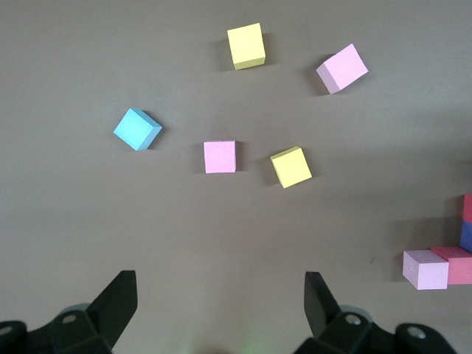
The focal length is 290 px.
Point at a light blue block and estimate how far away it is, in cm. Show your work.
Position in the image: (136, 129)
Edges: (123, 117), (152, 141)
Span in the image = sqrt((152 - 123)^2 + (141 - 117)^2) = 38 px
Real span ≈ 7.4 cm
Depth = focal length * real span / span in the image = 290 * 7.4 / 38 = 56.5 cm
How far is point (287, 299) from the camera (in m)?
0.686
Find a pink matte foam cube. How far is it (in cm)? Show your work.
Position in the image: (344, 66)
Edges: (333, 56), (350, 82)
Span in the image = sqrt((350 - 333)^2 + (82 - 56)^2) = 31 px
Real span ≈ 5.8 cm
Depth = focal length * real span / span in the image = 290 * 5.8 / 31 = 54.3 cm
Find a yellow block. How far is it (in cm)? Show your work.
Position in the image: (246, 44)
Edges: (231, 49), (263, 43)
Span in the image = sqrt((263 - 231)^2 + (49 - 43)^2) = 33 px
Real span ≈ 6.0 cm
Depth = focal length * real span / span in the image = 290 * 6.0 / 33 = 52.7 cm
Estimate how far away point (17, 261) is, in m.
0.695
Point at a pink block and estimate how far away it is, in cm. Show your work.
Position in the image: (459, 258)
Edges: (451, 246), (452, 284)
Span in the image = sqrt((452 - 451)^2 + (284 - 246)^2) = 38 px
Real span ≈ 8.1 cm
Depth = focal length * real span / span in the image = 290 * 8.1 / 38 = 61.8 cm
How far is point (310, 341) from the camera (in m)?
0.087
